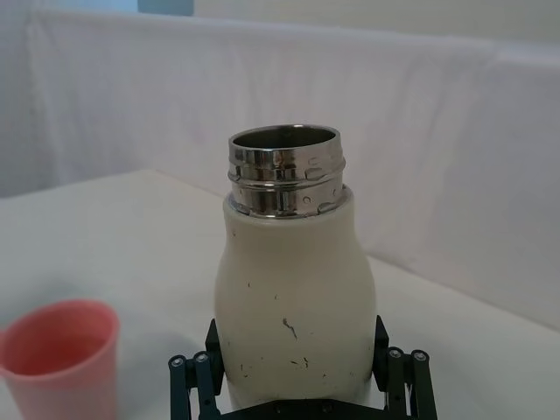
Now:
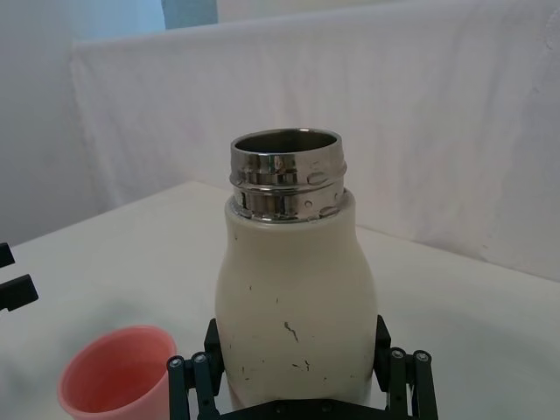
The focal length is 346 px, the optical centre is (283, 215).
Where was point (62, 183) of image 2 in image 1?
[3, 152]
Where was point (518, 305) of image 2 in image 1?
[433, 313]
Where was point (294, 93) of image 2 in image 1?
[260, 97]
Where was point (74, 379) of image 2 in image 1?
[11, 343]
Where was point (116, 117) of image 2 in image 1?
[74, 92]
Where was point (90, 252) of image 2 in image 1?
[30, 227]
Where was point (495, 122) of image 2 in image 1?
[432, 150]
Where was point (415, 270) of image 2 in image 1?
hidden
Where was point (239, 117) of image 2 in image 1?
[203, 112]
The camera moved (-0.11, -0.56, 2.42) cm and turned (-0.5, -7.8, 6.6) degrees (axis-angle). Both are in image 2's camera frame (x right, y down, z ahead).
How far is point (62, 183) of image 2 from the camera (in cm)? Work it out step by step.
Same point in image 1: (3, 152)
Lens distortion: small
Without the rotation = (3, 152) rotated by (0.5, 7.8, -6.6) degrees = (68, 182)
Disparity in x = 68 - 62 = 6 px, too small to triangulate
Estimated depth ≈ 89.0 cm
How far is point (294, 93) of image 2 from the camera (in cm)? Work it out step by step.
Same point in image 1: (260, 97)
Lens distortion: small
Without the rotation = (260, 97) rotated by (0.5, 7.8, -6.6) degrees = (293, 95)
Disparity in y = 95 - 93 = 2 px, too small to triangulate
Estimated depth ≈ 51.5 cm
